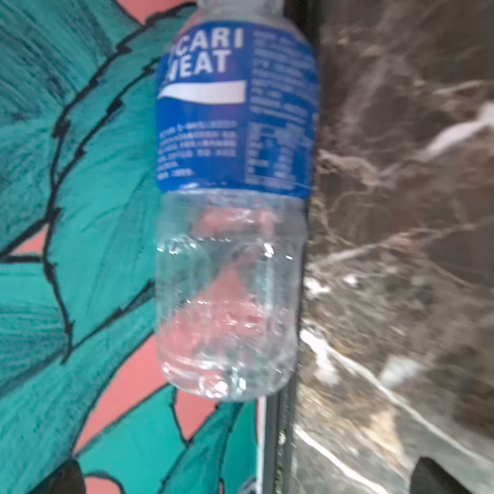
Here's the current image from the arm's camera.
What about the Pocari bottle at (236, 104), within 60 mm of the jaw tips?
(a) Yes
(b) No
b
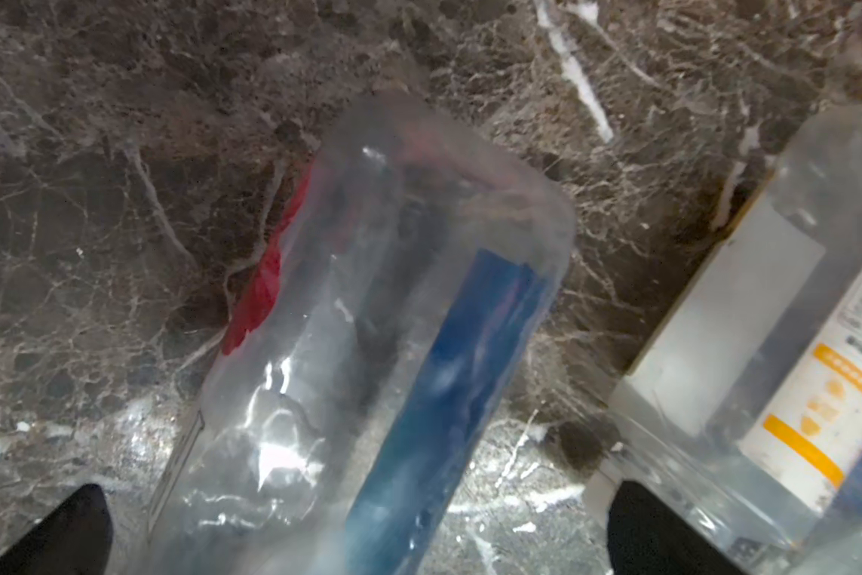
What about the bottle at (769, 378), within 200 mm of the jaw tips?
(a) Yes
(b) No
a
